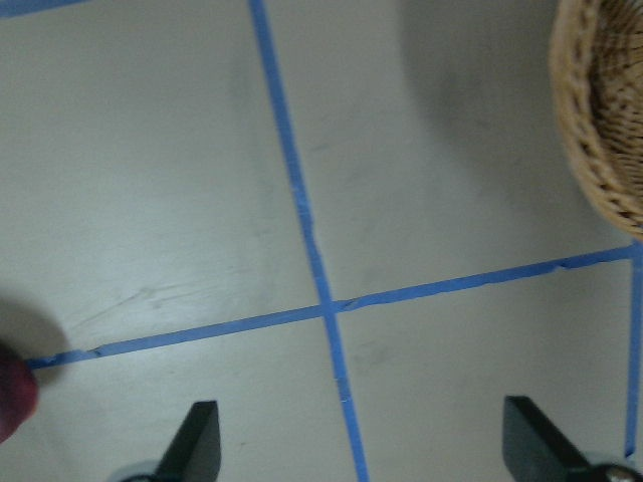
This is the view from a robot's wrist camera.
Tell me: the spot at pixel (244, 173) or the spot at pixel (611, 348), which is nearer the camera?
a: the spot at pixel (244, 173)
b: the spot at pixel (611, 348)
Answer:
a: the spot at pixel (244, 173)
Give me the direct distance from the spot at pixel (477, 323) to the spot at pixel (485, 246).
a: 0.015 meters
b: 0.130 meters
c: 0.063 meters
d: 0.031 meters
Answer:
c: 0.063 meters
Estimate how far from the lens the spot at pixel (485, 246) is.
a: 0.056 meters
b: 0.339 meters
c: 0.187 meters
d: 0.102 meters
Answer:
b: 0.339 meters
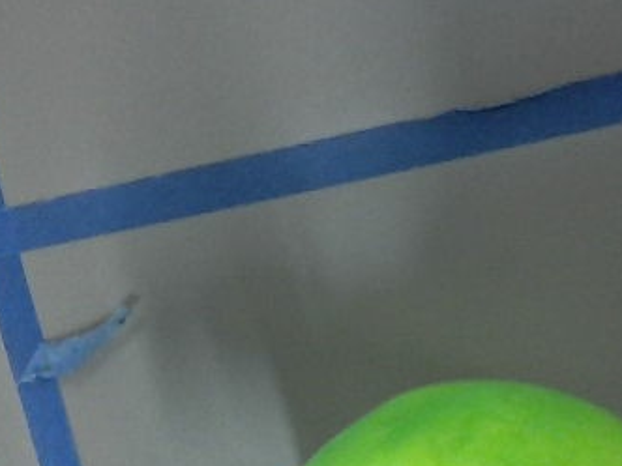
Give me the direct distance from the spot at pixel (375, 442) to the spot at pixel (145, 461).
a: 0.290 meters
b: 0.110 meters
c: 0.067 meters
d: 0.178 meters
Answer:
c: 0.067 meters
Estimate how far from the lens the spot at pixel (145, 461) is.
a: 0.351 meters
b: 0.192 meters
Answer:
b: 0.192 meters
